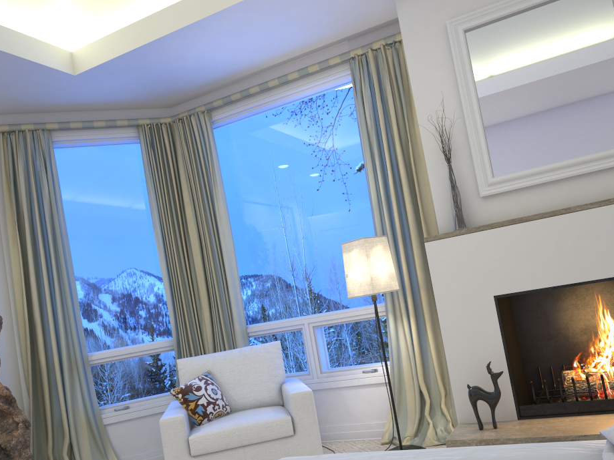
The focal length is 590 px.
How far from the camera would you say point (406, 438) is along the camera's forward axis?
11.0ft

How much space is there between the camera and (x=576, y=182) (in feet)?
9.28

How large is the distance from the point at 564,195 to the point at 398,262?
1.05m

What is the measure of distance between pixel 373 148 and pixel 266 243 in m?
1.03

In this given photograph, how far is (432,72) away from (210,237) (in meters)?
1.93

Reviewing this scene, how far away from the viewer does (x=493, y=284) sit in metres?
2.89

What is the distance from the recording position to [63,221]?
403 centimetres

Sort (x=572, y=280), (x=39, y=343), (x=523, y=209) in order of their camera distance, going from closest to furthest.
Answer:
(x=572, y=280), (x=523, y=209), (x=39, y=343)

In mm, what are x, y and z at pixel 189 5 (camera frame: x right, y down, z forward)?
(-638, -1217, 3283)

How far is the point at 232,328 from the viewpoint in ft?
13.4

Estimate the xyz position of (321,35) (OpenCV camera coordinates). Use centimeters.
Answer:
(9, -119, 367)

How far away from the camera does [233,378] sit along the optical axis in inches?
136

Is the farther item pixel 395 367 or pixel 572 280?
pixel 395 367

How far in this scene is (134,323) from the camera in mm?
4160

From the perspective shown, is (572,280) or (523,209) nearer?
(572,280)

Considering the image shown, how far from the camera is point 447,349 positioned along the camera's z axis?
2.97 metres

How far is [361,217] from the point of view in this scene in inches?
150

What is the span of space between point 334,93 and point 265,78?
0.50 metres

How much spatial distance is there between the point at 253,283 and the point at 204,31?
5.57 feet

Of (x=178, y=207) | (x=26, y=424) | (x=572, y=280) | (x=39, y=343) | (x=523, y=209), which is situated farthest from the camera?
(x=178, y=207)

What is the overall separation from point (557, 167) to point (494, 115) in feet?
1.36

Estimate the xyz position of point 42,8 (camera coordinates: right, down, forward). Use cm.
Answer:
(-152, -127, 348)
